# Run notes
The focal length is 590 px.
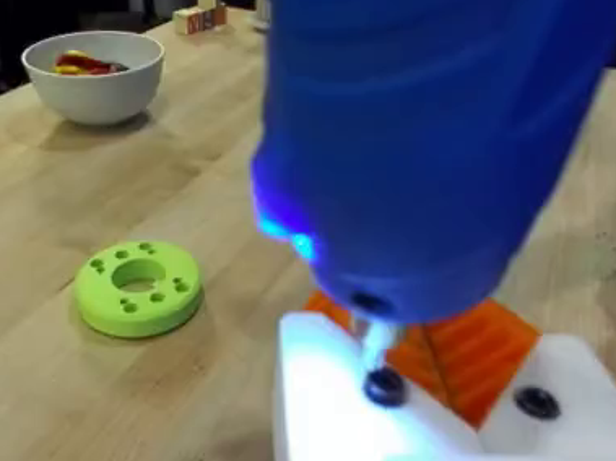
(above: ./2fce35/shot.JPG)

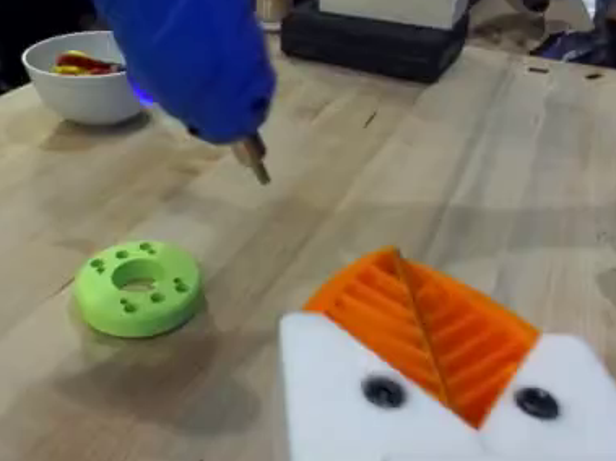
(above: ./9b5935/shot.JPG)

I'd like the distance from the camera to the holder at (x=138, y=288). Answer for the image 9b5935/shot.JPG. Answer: 422 millimeters
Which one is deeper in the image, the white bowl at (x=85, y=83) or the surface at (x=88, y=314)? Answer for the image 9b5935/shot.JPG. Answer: The white bowl at (x=85, y=83)
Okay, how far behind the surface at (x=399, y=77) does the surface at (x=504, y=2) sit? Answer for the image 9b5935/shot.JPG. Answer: 231 millimeters
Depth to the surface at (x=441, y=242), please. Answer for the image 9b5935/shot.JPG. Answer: 506 millimeters
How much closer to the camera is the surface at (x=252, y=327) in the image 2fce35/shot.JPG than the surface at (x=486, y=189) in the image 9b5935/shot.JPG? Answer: 181 millimeters
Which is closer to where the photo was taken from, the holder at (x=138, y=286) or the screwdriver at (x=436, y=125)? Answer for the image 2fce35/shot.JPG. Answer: The screwdriver
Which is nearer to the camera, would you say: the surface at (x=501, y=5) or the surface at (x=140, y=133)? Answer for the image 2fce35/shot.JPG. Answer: The surface at (x=501, y=5)
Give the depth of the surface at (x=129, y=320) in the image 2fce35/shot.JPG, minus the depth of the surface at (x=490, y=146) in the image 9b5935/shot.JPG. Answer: -290 millimeters
